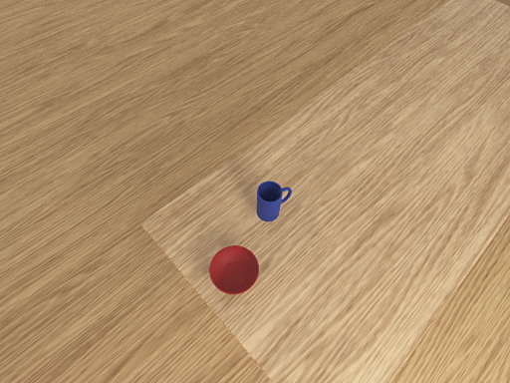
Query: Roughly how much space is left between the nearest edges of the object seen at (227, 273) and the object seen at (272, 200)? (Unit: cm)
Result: 10.8 cm.
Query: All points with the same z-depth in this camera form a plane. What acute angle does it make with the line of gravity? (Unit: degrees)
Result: 59 deg.
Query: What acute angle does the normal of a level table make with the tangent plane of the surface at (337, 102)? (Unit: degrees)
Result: 90 deg.
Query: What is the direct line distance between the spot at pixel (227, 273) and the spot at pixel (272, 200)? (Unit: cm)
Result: 24.0 cm.
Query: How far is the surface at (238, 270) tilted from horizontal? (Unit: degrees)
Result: 0 deg.
